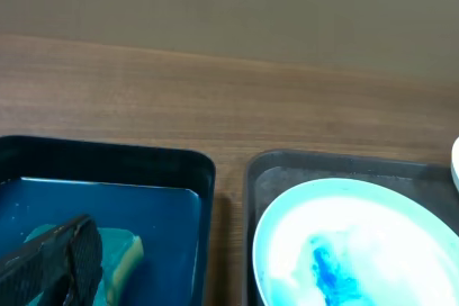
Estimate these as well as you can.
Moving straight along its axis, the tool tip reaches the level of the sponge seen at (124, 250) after 9.9 cm.
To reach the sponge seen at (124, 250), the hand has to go left.
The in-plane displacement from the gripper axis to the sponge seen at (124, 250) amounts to 10.3 cm left and 11.7 cm down.
